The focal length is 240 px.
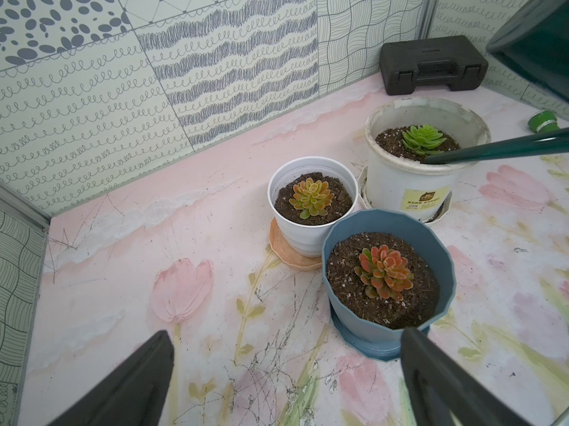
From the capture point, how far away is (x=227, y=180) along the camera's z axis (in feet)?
1.835

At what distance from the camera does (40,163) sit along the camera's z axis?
523 millimetres

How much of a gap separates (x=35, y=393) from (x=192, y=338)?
23.2cm

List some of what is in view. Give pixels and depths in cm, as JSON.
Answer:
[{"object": "big white pot", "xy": [408, 185], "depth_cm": 34.7}, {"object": "green succulent", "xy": [423, 138], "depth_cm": 36.5}]

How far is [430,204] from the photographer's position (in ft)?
1.241

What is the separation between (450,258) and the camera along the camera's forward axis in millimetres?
253

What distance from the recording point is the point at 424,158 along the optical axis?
360mm

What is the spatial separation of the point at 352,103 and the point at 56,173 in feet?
2.474

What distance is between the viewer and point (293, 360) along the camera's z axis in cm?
33.3

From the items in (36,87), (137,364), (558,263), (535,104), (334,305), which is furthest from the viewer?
(535,104)

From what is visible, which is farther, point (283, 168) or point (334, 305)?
point (283, 168)

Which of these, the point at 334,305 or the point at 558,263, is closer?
the point at 334,305

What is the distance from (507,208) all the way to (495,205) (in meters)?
0.018

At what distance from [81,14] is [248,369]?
0.612 m

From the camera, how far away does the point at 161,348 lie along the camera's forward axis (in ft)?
0.294

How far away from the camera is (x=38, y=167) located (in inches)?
20.69

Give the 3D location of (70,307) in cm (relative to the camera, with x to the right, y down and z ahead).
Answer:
(-37.6, 15.6, 42.9)

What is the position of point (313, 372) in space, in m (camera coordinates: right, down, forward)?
(0.039, 0.198, 0.320)
